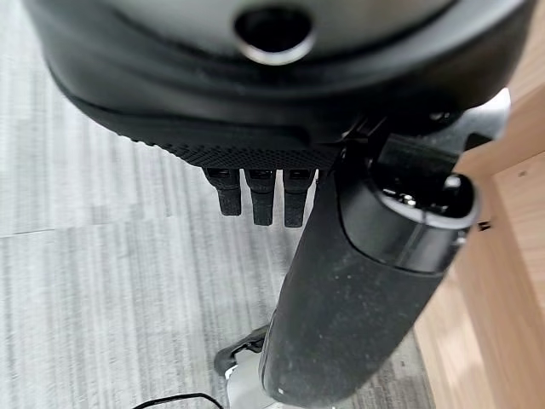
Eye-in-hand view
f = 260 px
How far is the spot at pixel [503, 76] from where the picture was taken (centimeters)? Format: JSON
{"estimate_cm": 4.9}

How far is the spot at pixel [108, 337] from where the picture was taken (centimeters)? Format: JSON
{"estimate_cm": 51.3}

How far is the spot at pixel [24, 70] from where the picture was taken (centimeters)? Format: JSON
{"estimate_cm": 59.1}

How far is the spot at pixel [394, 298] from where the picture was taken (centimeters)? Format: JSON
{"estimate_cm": 5.7}

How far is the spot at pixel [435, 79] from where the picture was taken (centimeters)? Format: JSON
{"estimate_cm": 4.6}

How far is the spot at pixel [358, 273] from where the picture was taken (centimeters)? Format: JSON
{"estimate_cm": 5.6}

